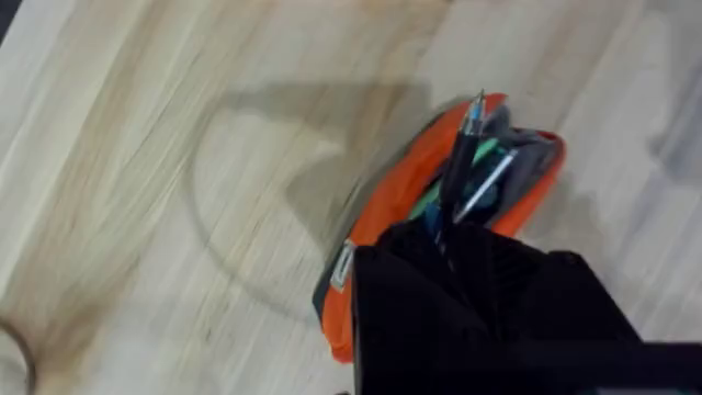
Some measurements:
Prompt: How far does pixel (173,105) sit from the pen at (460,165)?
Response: approx. 257 mm

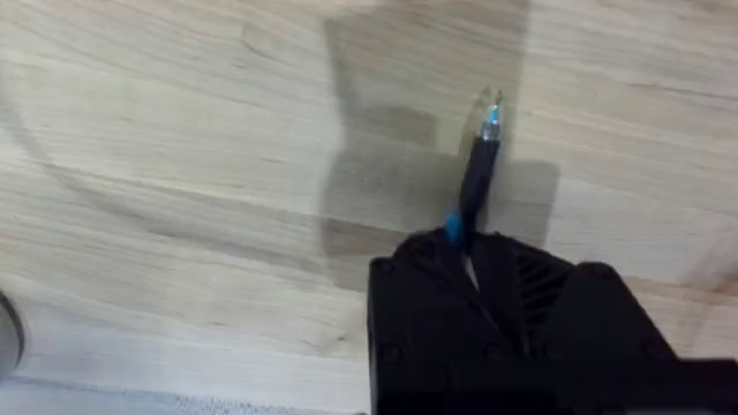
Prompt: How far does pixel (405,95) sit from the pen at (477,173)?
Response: approx. 46 mm

